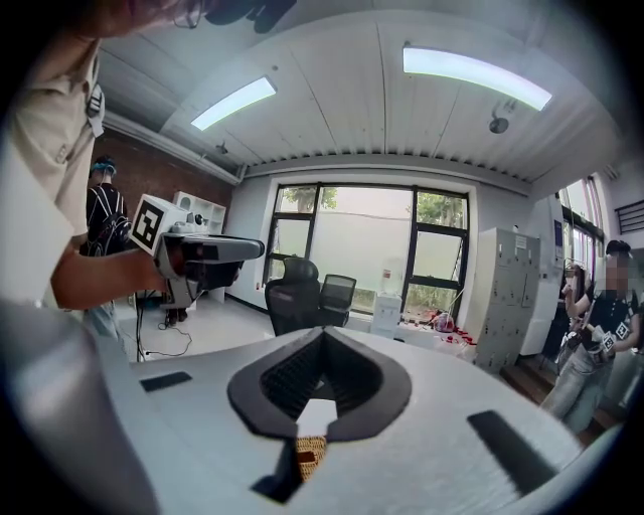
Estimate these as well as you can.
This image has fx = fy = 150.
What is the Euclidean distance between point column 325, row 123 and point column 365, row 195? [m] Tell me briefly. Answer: Close to 1.36m.
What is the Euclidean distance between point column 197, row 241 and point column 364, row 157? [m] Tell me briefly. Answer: Close to 2.60m.
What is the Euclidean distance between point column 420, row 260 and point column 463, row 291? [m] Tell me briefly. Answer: Close to 0.86m.
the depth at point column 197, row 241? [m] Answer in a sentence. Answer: It's 0.16m away.
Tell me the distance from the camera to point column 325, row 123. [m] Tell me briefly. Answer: 1.64m.
